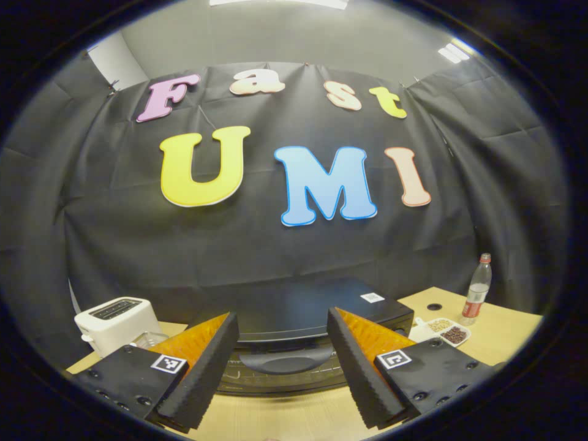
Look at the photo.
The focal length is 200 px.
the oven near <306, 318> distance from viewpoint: 0.270 metres
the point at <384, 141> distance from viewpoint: 0.771 metres
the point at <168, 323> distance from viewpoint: 0.519 metres
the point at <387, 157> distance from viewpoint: 0.755 metres
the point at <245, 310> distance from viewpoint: 0.314 metres
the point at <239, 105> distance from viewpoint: 0.696 metres
